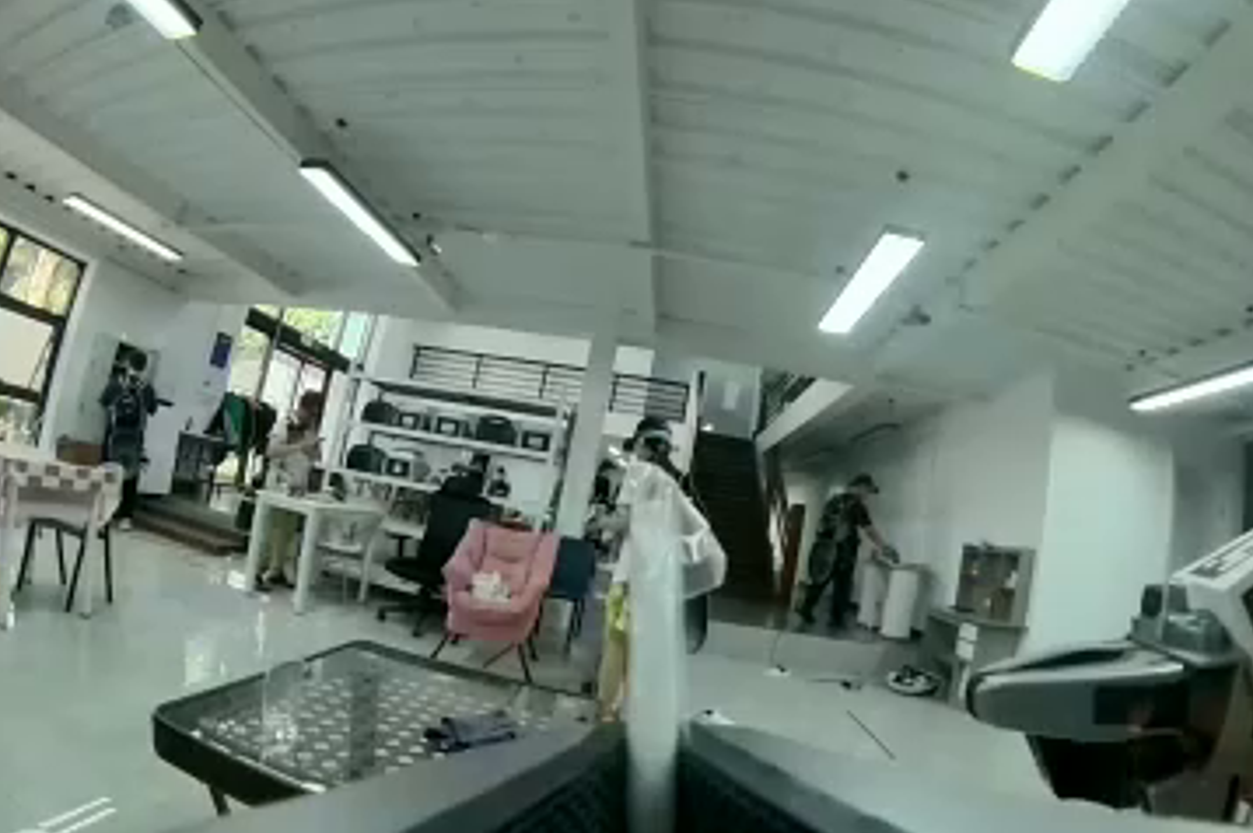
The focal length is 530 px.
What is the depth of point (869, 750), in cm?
267.8
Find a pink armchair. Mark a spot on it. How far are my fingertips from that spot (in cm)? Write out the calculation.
Where the fingertips would meet: pixel (685, 713), depth: about 11.0 cm
Pink armchair: pixel (523, 558), depth: about 350.7 cm
Ahead = object depth - fingertip depth = 350.7 - 11.0 = 339.7 cm
Right of the fingertips: about -86.5 cm
Down from the fingertips: about 54.4 cm
Total distance = sqrt(ahead^2 + right^2 + down^2) = sqrt(339.7^2 + (-86.5)^2 + 54.4^2) = 354.7 cm
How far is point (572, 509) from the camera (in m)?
4.59
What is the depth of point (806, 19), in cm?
154.6
